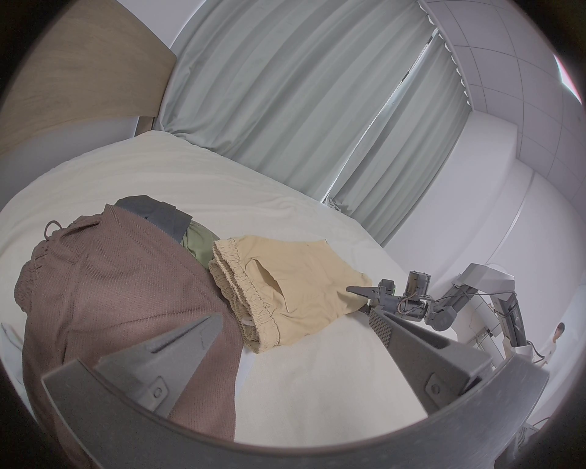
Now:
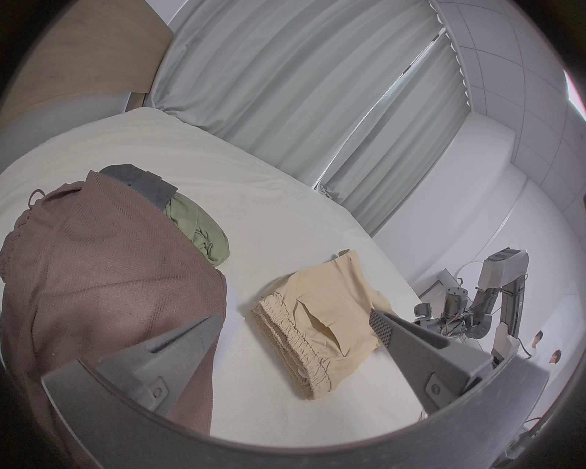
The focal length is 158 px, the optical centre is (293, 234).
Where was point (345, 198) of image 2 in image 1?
[354, 209]
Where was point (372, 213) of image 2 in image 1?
[382, 222]
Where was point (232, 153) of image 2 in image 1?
[241, 173]
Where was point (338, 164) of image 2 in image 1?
[345, 177]
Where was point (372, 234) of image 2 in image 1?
[383, 244]
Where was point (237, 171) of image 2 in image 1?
[248, 192]
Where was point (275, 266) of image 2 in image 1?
hidden
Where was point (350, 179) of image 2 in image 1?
[358, 191]
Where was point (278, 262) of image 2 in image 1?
hidden
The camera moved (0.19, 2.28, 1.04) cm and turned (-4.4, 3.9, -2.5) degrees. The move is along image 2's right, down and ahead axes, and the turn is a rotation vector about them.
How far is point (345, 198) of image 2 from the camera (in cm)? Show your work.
In image 1: (354, 209)
Lens distortion: small
With the camera's turn undone = (354, 209) rotated by (4.4, -3.9, 2.5) degrees = (344, 200)
Disparity in y = 200 - 198 = 2 px, too small to triangulate
Estimated depth: about 165.0 cm
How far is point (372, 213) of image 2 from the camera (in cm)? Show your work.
In image 1: (382, 222)
Lens distortion: too large to triangulate
Estimated depth: about 188.6 cm
